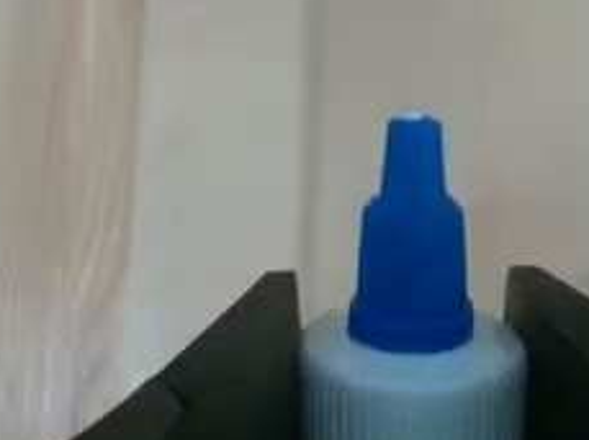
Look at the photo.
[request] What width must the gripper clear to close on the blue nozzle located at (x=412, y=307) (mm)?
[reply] 11 mm
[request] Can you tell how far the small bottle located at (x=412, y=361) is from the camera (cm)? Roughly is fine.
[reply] 9 cm
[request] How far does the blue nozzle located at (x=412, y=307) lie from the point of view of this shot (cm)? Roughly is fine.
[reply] 9 cm
